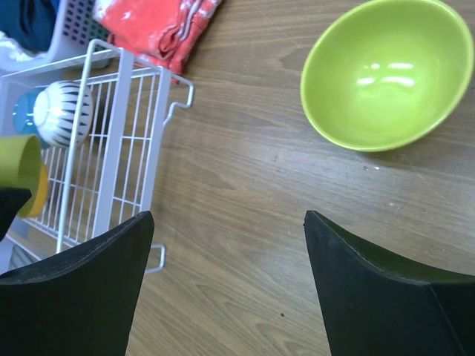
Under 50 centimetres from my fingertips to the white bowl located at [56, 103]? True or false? true
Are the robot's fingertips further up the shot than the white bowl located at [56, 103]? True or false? False.
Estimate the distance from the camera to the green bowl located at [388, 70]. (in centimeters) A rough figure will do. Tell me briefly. Roughly 22 centimetres from the viewpoint.
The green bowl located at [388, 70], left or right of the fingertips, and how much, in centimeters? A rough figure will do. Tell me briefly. Estimate: 12 centimetres to the right.
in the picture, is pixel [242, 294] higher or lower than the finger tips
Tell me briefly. Pixel [242, 294] is lower in the picture.
